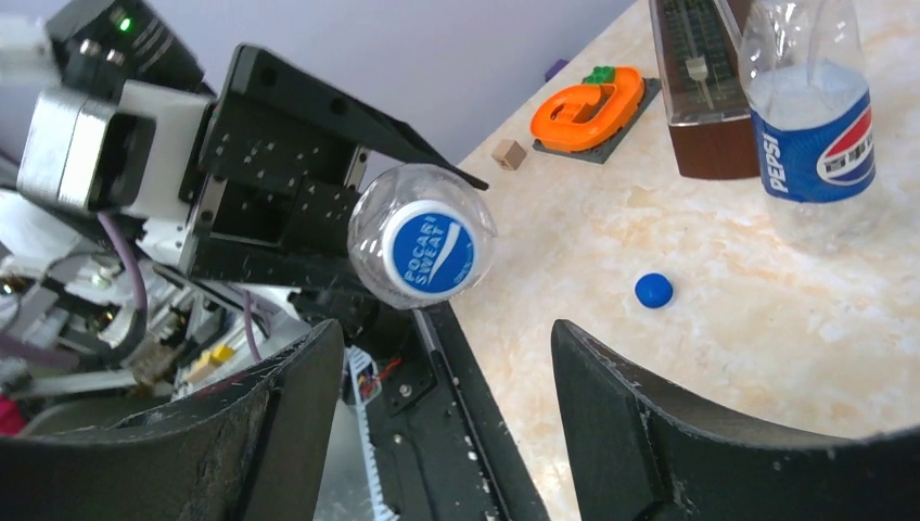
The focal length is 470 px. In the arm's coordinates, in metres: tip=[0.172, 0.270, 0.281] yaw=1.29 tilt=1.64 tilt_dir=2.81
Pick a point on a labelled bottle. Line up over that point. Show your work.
Labelled bottle: pixel (423, 233)
Where the gripper would land: (447, 328)
Offset right in the picture: about 0.009 m, after correcting for the viewing angle (in raw pixels, the point is left of the landing spot)
Offset up in the picture: about 0.014 m
Picture right, in the arm's axes = (cos(yaw), sin(yaw)) = (cos(1.29), sin(1.29)) = (0.277, 0.961)
Picture up, in the arm's axes = (-sin(yaw), cos(yaw)) = (-0.961, 0.277)
Move = offset right * picture right + offset up * picture up = 0.009 * (0.277, 0.961) + 0.014 * (-0.961, 0.277) = (-0.011, 0.013) m
Target = tip + move = (0.172, 0.270) + (-0.011, 0.013) = (0.161, 0.283) m
Distance to move = sqrt((-0.011)^2 + 0.013^2) = 0.017 m
Lined up before the move (within 0.02 m)? 0.017 < 0.02, so yes
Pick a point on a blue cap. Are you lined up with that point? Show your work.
Blue cap: pixel (653, 287)
Where the gripper would land: (447, 328)
Offset right in the picture: about 0.038 m
Offset up in the picture: about 0.182 m
Picture right, in the arm's axes = (cos(yaw), sin(yaw)) = (cos(1.29), sin(1.29)) = (0.277, 0.961)
Picture up, in the arm's axes = (-sin(yaw), cos(yaw)) = (-0.961, 0.277)
Move = offset right * picture right + offset up * picture up = 0.038 * (0.277, 0.961) + 0.182 * (-0.961, 0.277) = (-0.164, 0.087) m
Target = tip + move = (0.172, 0.270) + (-0.164, 0.087) = (0.008, 0.357) m
Distance to move = sqrt((-0.164)^2 + 0.087^2) = 0.186 m
Lined up (within 0.02 m)? 0.186 >= 0.02, so no
